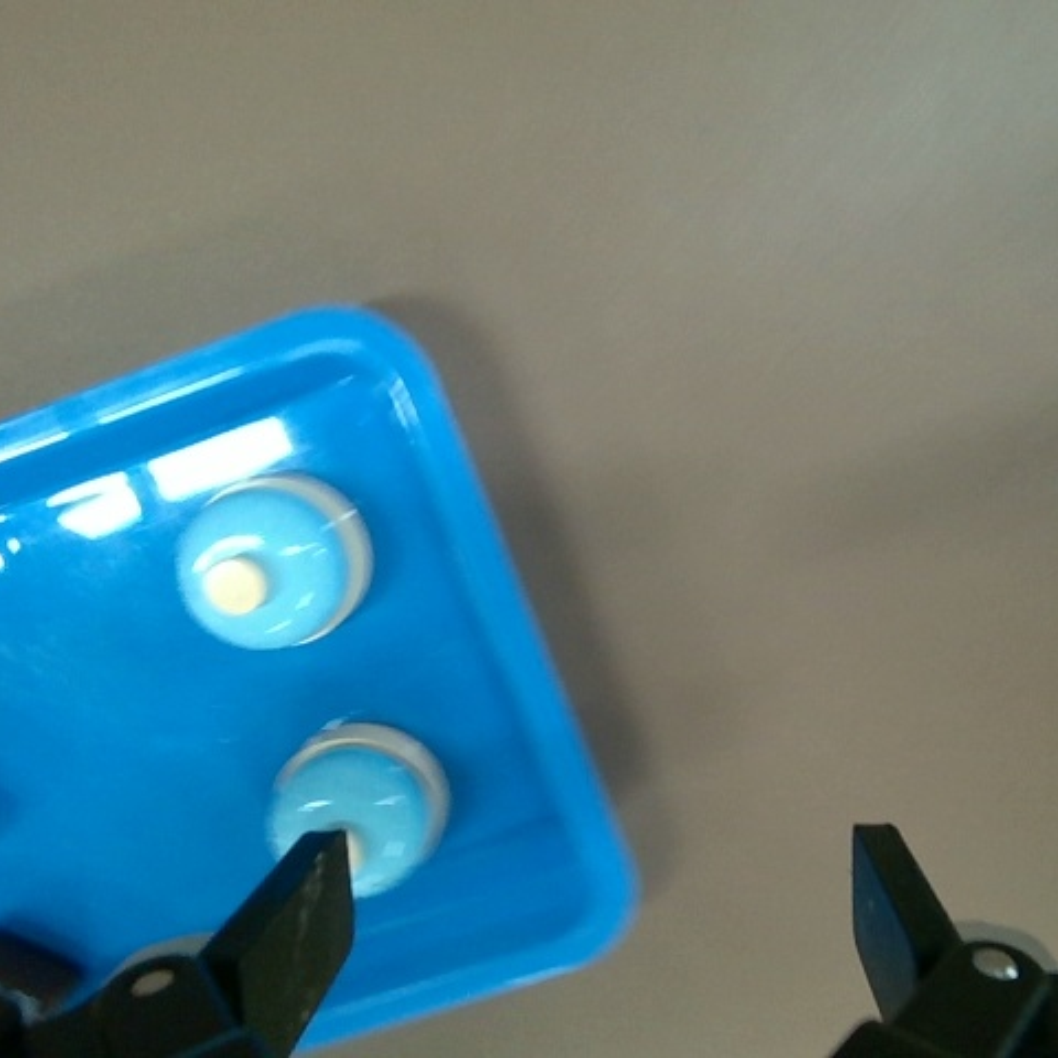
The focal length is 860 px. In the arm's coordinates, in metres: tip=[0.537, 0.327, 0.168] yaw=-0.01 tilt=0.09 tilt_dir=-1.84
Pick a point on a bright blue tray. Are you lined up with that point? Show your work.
Bright blue tray: pixel (120, 739)
Spot straight below the gripper: (635, 595)
Offset right in the picture ≈ -0.209 m
Offset up in the picture ≈ -0.058 m
Picture right, in the arm's axes = (cos(yaw), sin(yaw)) = (cos(-0.01), sin(-0.01)) = (1.000, -0.010)
Picture up, in the arm's axes = (-sin(yaw), cos(yaw)) = (0.010, 1.000)
Move = offset right × picture right + offset up × picture up = -0.209 × (1.000, -0.010) + (-0.058) × (0.010, 1.000) = (-0.210, -0.056) m
Goal = tip + move = (0.537, 0.327) + (-0.210, -0.056) = (0.327, 0.271) m
Length of the move = √((-0.210)² + (-0.056)²) = 0.217 m
Lined up (within 0.02 m)? 0.217 ≥ 0.02, so no
